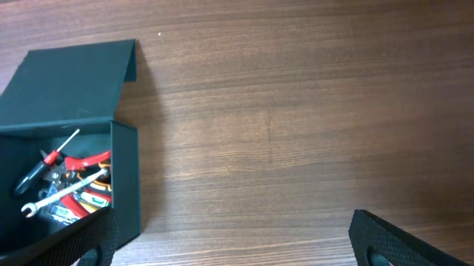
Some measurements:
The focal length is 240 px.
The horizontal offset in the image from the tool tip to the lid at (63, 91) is 27 centimetres to the left.
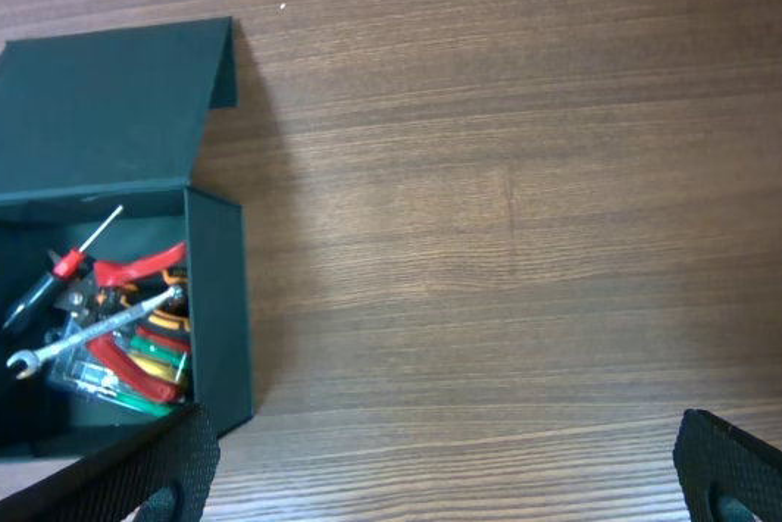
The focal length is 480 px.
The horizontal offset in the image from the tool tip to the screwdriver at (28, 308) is 34 centimetres to the left.
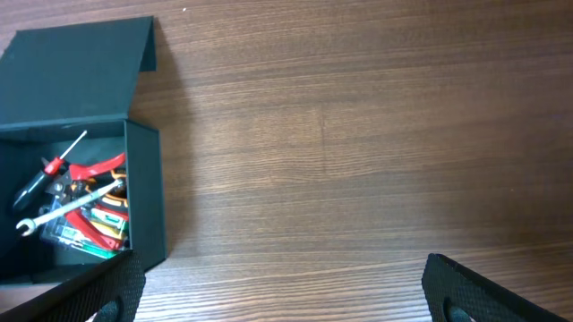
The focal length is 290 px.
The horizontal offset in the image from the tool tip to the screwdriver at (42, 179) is 32 centimetres to the left.
